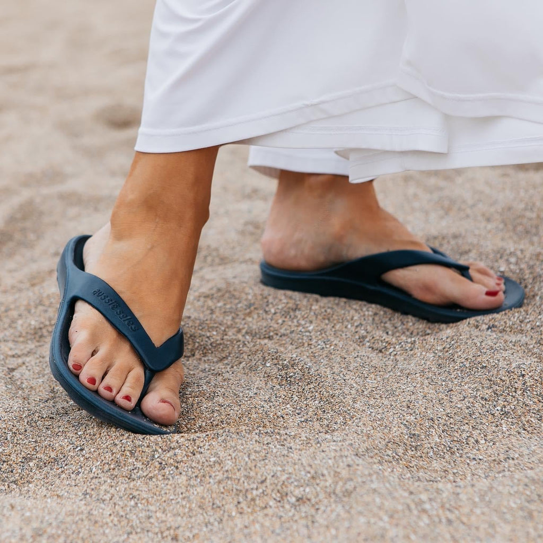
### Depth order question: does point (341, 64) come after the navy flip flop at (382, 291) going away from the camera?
no

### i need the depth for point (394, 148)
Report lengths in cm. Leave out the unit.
74.9

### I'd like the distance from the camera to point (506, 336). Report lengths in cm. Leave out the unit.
76.8

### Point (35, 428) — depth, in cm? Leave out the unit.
68.5

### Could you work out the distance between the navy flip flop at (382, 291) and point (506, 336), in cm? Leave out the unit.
14.1

